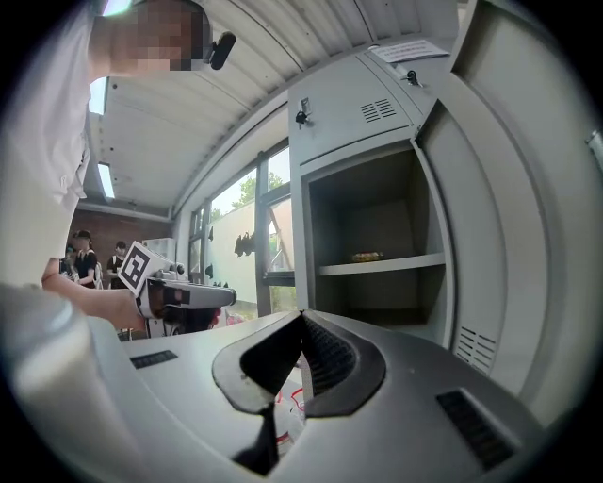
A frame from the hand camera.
Q1. what is distance of point (x=253, y=176) to the camera
Measure in m.
A1. About 1.76 m.

Q2. Which of these is closer to the viewer: point (x=309, y=192) or point (x=201, y=257)?
A2. Point (x=309, y=192).

Q3. Distance of point (x=217, y=191) from the lens? Measure in m.
A3. About 2.28 m.

Q4. Depth order question: does point (x=250, y=216) come after point (x=317, y=174) going away from the camera? Answer yes or no.
A4. Yes.

